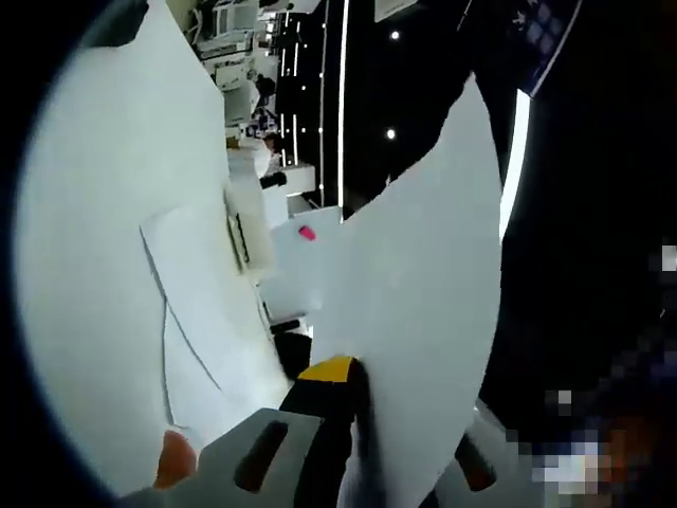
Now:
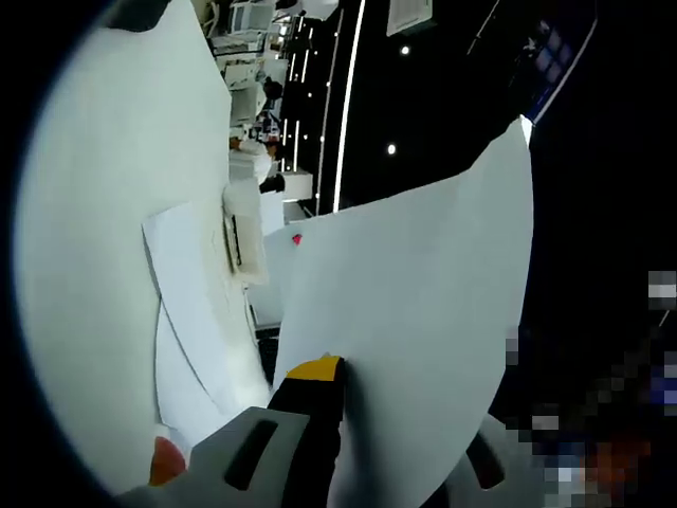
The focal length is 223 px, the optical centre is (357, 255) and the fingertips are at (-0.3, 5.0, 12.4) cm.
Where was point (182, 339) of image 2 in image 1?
[191, 338]
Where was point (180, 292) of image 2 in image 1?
[186, 293]
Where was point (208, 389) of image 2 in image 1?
[222, 386]
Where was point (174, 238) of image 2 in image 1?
[176, 239]
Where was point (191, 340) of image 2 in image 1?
[201, 339]
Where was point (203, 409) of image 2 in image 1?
[216, 405]
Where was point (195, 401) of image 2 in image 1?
[207, 398]
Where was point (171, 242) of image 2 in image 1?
[174, 243]
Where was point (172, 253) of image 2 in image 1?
[176, 254]
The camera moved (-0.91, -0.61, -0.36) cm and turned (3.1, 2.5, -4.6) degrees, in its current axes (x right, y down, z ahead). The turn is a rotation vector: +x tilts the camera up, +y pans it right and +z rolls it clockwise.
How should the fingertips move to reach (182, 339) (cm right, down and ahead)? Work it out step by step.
In image 1: (191, 338)
Lens distortion: too large to triangulate
Depth by eye ≈ 18.8 cm
Right of the camera ≈ -20.7 cm
Down from the camera ≈ 9.9 cm
Offset = (right, down, depth) − fingertips = (-20.7, 9.9, 18.8) − (-0.3, 5.0, 12.4) = (-20.4, 4.9, 6.4) cm
Would closing now pinch that exact spot? no
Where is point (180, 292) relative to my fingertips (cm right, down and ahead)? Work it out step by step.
In image 1: (186, 293)
Lens distortion: too large to triangulate
Depth by eye ≈ 21.7 cm
Right of the camera ≈ -22.9 cm
Down from the camera ≈ 4.8 cm
Offset = (right, down, depth) − fingertips = (-22.9, 4.8, 21.7) − (-0.3, 5.0, 12.4) = (-22.6, -0.2, 9.3) cm
Would closing now pinch that exact spot? no
